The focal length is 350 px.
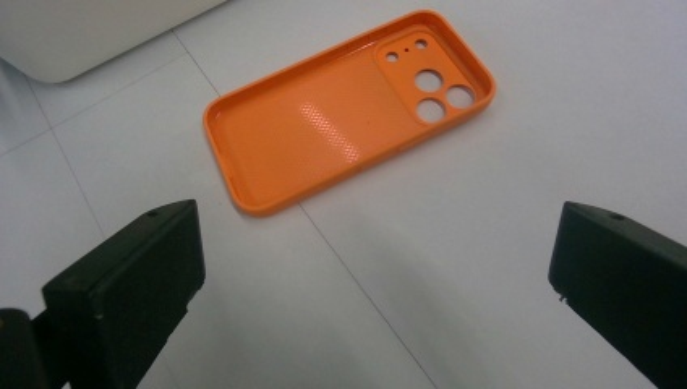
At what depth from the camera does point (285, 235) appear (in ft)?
0.584

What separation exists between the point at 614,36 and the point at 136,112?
29.3 cm

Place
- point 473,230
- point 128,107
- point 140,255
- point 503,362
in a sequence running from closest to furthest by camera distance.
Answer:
1. point 140,255
2. point 503,362
3. point 473,230
4. point 128,107

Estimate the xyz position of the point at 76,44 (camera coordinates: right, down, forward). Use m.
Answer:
(-0.152, -0.085, 0.199)

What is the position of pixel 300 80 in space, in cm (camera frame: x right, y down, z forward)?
(-2.5, -6.8, 20.9)

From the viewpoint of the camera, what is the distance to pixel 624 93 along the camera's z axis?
20.0 cm

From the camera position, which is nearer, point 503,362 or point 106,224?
point 503,362

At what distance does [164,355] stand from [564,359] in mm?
179

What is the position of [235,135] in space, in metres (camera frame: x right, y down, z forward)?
(-0.060, -0.033, 0.198)

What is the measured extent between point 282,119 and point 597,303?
0.167 m

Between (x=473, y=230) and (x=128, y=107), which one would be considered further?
(x=128, y=107)

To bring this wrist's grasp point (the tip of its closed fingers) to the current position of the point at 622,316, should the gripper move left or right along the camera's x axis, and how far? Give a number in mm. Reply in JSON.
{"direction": "right", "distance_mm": 48}

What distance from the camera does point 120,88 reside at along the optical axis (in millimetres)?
215

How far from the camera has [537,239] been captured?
0.565 ft

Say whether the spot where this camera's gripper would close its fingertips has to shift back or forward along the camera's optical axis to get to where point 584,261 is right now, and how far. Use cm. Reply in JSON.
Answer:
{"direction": "back", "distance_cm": 3.2}

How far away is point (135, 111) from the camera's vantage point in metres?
0.209

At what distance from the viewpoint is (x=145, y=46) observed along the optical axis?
0.226 m

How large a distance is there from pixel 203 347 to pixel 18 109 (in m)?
0.188

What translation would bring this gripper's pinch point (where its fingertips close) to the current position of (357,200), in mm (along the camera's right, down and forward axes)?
(-1, -3, 71)

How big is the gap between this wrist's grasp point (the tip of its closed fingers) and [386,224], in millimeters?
67

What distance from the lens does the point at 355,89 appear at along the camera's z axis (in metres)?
0.206

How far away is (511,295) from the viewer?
16.3 cm

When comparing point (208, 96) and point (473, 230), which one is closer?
point (473, 230)

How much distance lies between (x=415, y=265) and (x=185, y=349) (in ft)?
0.374

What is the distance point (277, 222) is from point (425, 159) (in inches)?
3.34

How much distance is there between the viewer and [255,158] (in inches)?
7.60

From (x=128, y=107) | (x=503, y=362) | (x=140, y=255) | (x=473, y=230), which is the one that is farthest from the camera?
(x=128, y=107)
